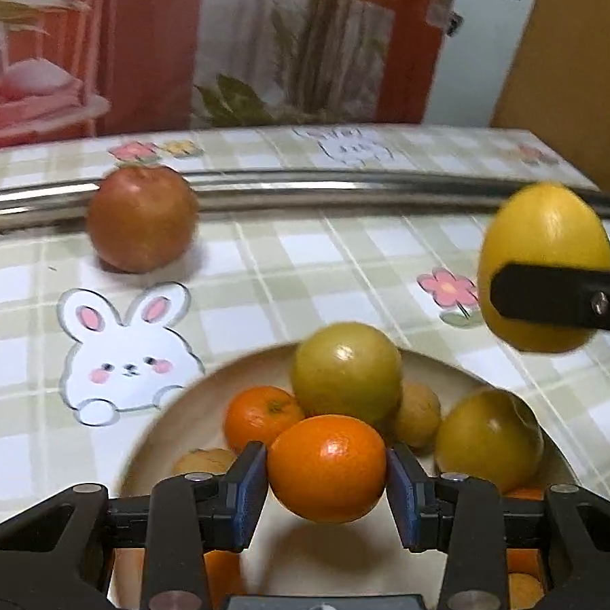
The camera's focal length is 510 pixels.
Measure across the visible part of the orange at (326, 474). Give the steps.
True size ≈ 3.0 cm
Opposite edges: (326, 415), (326, 524)
Apparent size = 524 - 415 = 109 px
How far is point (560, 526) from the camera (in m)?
0.076
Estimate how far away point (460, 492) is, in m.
0.097
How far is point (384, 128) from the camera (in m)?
0.498
